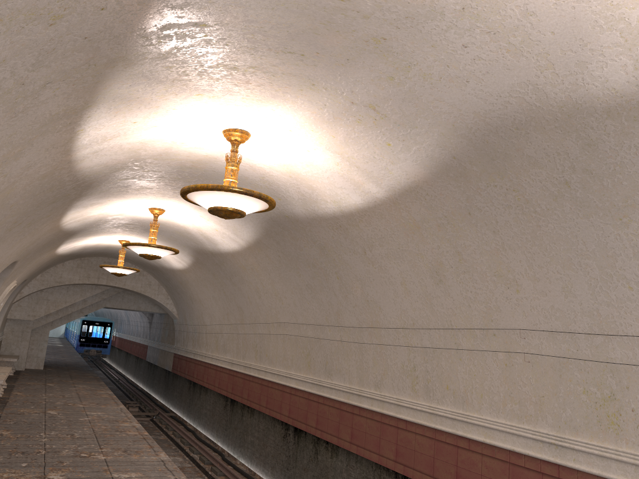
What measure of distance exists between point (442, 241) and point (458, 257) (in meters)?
0.25

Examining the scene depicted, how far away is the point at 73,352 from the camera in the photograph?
102 ft

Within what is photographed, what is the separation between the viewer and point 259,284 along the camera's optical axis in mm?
11359

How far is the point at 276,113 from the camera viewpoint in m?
5.37

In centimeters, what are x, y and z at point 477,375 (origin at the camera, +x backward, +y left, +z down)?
(-609, -174, 149)

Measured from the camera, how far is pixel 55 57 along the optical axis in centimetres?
320

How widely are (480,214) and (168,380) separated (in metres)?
17.9

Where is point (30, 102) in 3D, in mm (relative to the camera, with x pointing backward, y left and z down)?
(-3624, 1890, -897)

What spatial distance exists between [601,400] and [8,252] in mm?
8404

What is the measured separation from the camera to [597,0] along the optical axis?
10.1 ft

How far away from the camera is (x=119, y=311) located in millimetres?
34393

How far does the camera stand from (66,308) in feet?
64.1

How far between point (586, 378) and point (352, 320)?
4.05m

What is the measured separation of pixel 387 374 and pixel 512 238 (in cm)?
326

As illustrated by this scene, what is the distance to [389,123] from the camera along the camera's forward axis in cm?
501

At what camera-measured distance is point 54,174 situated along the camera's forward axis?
5935 mm

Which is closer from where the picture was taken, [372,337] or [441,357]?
[441,357]

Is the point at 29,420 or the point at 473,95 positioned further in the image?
the point at 29,420

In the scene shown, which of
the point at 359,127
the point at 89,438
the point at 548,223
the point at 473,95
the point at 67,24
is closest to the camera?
the point at 67,24

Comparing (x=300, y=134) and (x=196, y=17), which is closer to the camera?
(x=196, y=17)

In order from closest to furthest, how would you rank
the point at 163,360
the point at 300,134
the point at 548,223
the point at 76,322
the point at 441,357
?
the point at 548,223 < the point at 300,134 < the point at 441,357 < the point at 163,360 < the point at 76,322

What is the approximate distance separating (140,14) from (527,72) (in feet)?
8.27

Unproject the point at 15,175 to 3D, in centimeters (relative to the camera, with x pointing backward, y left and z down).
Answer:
(-501, 275, -58)
